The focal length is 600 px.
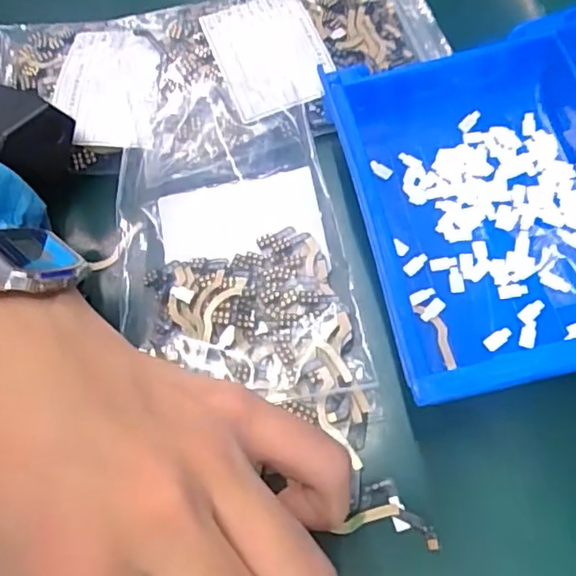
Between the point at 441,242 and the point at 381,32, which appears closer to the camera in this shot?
the point at 441,242

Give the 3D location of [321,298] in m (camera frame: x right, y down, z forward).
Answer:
(0.014, 0.004, 0.243)

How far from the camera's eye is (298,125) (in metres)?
0.264

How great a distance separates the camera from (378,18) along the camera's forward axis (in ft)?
0.941

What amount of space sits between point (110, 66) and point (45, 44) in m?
0.044

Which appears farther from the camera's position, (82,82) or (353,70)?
(82,82)

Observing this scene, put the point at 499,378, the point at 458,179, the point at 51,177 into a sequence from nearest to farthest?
the point at 499,378
the point at 458,179
the point at 51,177

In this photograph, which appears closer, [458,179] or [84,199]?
[458,179]

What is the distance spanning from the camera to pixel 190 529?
15.3 centimetres

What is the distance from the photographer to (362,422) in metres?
0.229

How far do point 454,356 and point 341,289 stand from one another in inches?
1.98

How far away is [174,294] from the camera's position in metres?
0.248

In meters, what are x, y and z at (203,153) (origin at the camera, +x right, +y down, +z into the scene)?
(-0.039, -0.062, 0.269)

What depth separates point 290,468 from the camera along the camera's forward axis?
0.615 feet

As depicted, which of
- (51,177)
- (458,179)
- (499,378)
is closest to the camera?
(499,378)

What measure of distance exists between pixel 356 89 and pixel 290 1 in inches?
3.03

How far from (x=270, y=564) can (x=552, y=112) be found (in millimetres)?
209

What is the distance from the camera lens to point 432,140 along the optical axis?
258mm

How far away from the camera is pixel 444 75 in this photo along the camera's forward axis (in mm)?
241

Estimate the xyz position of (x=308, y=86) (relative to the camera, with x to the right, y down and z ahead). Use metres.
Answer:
(0.009, -0.091, 0.259)

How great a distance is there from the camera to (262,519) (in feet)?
0.537

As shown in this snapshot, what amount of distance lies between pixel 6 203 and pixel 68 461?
12.0 centimetres
